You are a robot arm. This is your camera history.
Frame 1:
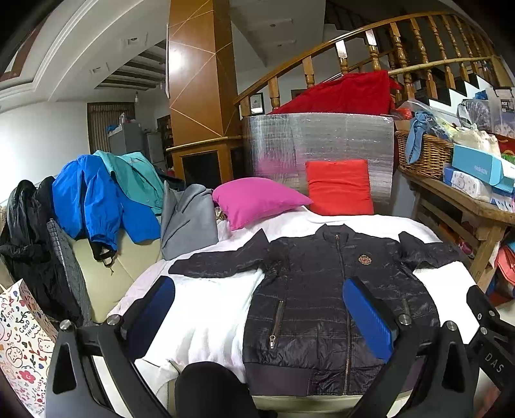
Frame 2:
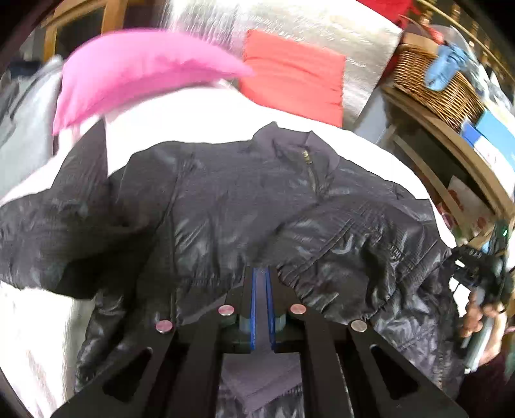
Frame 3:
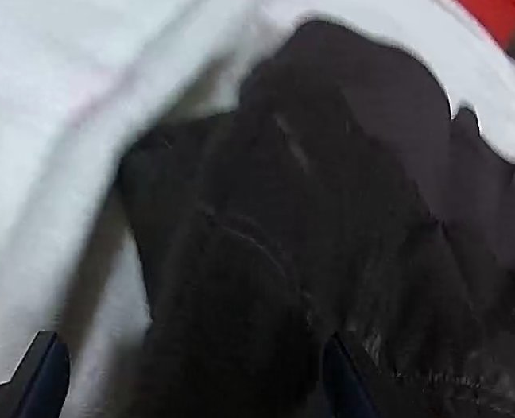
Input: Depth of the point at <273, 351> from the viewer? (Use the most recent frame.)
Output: approximately 12.6 centimeters
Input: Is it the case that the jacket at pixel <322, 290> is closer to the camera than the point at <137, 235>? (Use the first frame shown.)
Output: yep
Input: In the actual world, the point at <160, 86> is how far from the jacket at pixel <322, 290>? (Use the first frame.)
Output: approximately 552.4 centimeters
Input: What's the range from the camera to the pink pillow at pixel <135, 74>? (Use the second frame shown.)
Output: approximately 21.9 centimeters
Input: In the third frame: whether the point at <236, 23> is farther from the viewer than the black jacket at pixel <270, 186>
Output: yep
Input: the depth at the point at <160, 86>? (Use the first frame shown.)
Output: approximately 372.4 centimeters
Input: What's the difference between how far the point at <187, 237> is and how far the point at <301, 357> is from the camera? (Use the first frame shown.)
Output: approximately 50.6 centimeters
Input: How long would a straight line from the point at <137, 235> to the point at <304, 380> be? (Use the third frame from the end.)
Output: approximately 73.4 centimeters
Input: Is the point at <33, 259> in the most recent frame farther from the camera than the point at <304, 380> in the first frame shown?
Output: nope
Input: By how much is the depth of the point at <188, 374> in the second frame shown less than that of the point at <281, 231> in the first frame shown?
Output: 86.4 centimeters
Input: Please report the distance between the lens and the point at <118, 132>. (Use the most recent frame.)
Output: approximately 17.5 centimeters
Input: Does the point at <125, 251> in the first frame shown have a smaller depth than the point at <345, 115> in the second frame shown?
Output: yep
